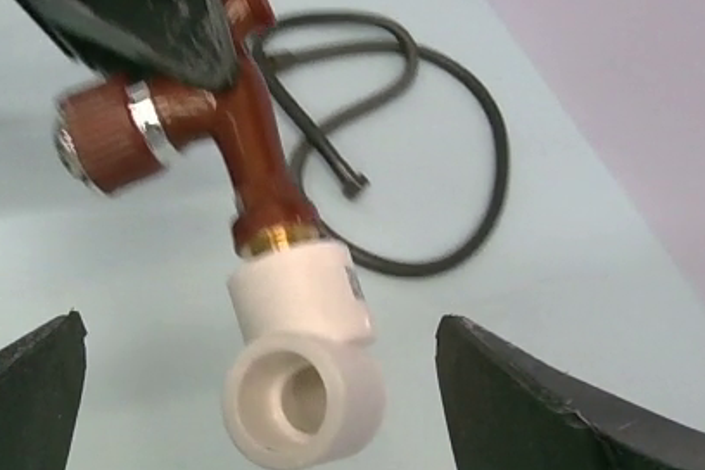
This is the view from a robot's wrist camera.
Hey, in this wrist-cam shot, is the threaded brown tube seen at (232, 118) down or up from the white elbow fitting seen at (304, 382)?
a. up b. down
a
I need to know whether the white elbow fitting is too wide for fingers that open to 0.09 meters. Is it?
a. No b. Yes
a
